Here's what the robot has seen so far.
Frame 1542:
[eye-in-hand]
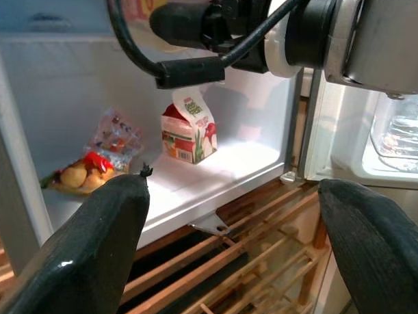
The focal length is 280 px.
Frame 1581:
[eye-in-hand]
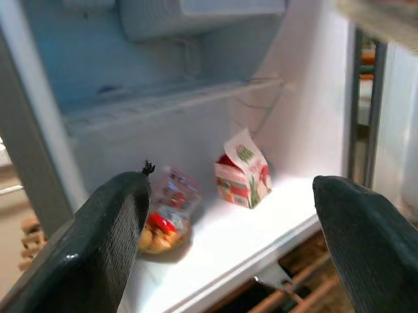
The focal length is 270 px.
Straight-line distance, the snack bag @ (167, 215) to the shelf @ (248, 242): 11.4 centimetres.
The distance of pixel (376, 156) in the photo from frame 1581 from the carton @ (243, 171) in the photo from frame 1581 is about 18.4 centimetres.
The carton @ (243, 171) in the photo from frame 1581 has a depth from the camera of 39.5 centimetres.
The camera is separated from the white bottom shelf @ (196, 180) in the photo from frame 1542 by 39.0 centimetres.
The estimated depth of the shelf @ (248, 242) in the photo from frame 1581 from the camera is 35.3 centimetres.
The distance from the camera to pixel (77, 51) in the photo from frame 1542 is 35.1 centimetres.
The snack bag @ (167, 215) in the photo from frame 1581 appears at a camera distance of 34.5 centimetres.
